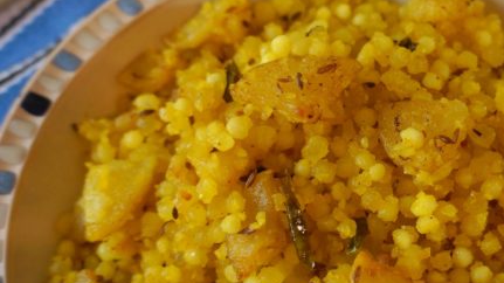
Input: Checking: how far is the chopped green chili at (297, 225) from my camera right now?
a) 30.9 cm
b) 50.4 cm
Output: a
